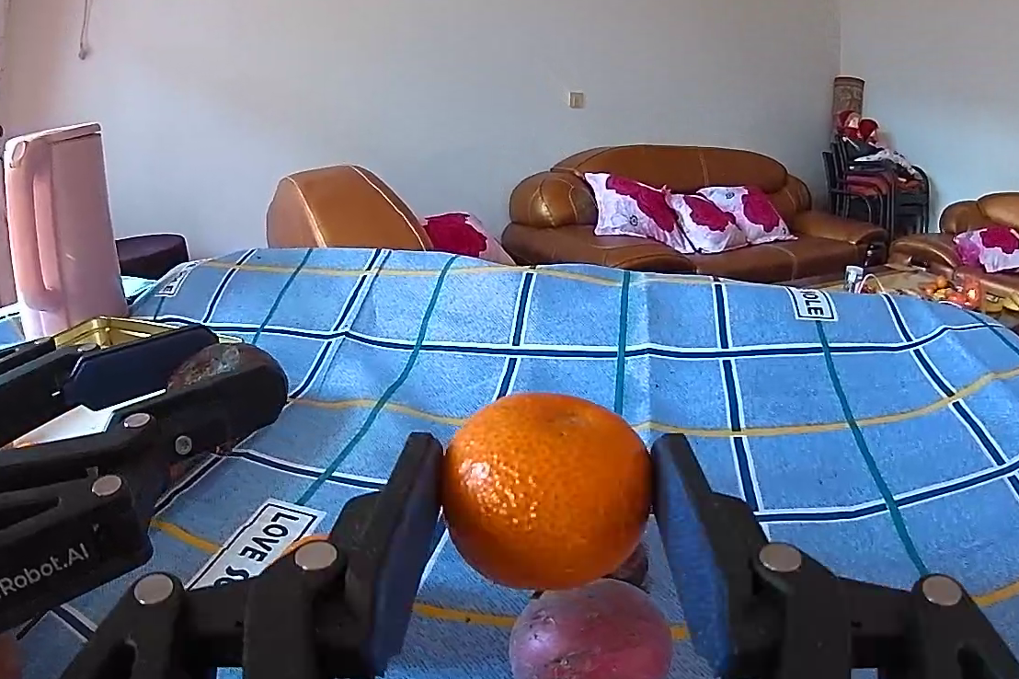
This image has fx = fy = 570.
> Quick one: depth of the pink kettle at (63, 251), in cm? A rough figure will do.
Approx. 41 centimetres
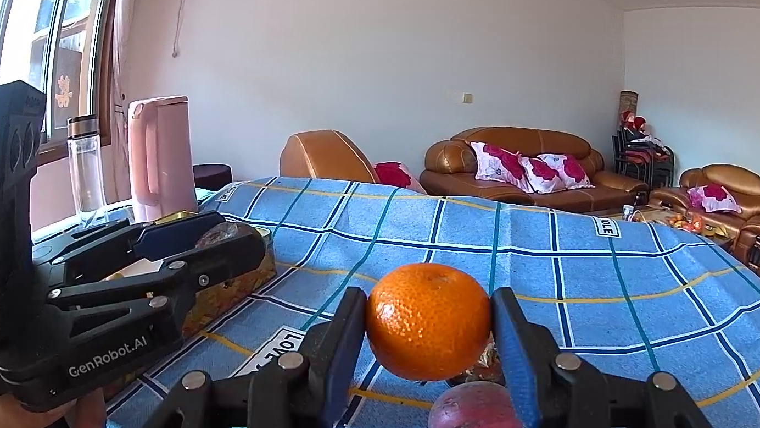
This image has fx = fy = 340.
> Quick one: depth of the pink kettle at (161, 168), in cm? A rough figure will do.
Approx. 43 centimetres
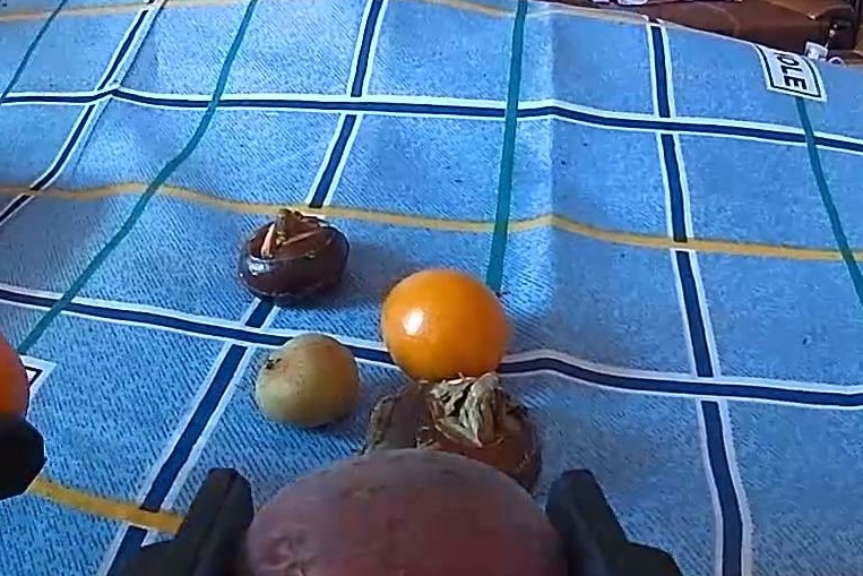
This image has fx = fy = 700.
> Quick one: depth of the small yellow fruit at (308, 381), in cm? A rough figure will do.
Approx. 19 centimetres
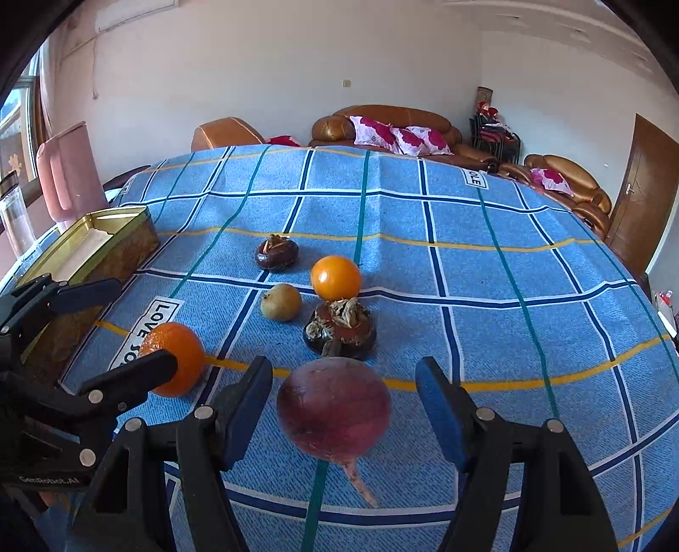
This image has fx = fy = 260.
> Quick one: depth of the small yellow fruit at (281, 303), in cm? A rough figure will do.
Approx. 17 centimetres
